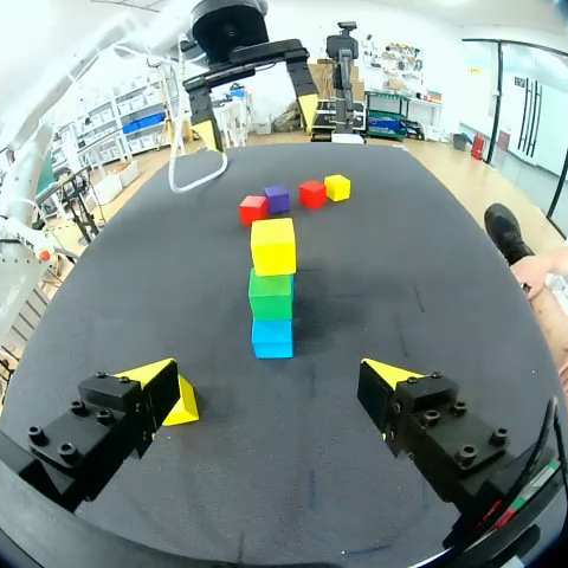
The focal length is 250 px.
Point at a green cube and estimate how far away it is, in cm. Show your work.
Location: (271, 292)
Edge pixels: (270, 276), (270, 320)
Size in the image = 320 - 276 = 44 px
True size ≈ 3.3 cm
Depth = focal length * true size / size in the image = 250 * 3.3 / 44 = 18.8 cm
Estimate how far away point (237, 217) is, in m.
0.359
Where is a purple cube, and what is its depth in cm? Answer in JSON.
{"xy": [278, 204], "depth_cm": 34.8}
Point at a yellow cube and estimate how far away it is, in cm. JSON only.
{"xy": [273, 239], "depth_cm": 16.8}
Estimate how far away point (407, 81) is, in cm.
276.3
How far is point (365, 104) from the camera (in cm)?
288.2
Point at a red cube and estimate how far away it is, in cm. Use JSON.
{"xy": [252, 210], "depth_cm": 32.3}
